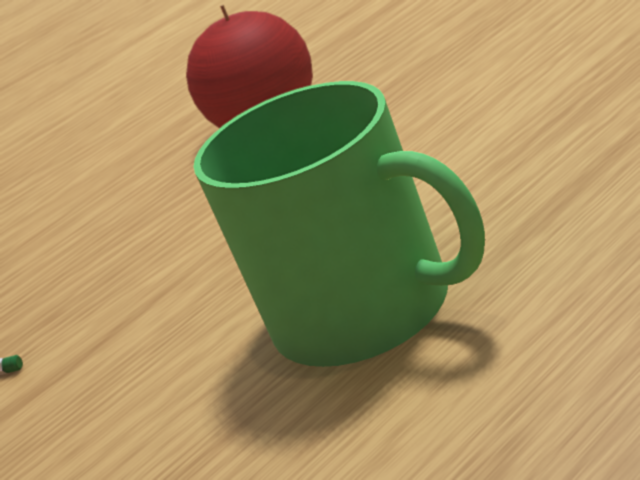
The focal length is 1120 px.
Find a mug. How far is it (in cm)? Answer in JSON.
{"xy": [334, 222], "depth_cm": 44.3}
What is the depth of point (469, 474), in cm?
39.7
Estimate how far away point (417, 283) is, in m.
0.474
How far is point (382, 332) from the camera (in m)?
0.471
